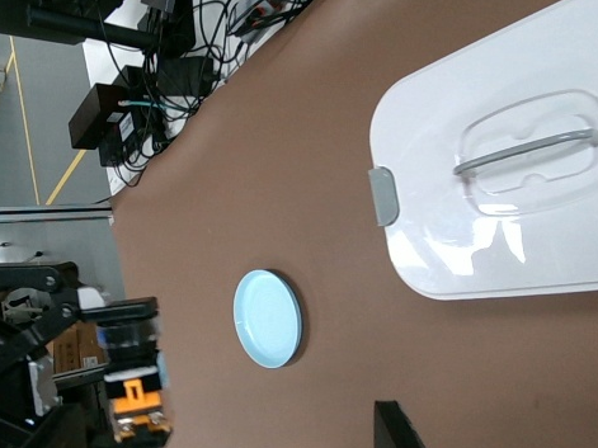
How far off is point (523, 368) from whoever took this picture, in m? approx. 0.599 meters
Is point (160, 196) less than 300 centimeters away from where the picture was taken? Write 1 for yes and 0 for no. 1
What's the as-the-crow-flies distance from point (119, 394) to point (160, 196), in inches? approx. 39.6 inches
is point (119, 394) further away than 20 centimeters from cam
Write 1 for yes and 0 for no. 1
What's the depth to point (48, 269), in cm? approx. 26.2 centimeters
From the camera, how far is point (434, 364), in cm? approx. 68.3 centimeters
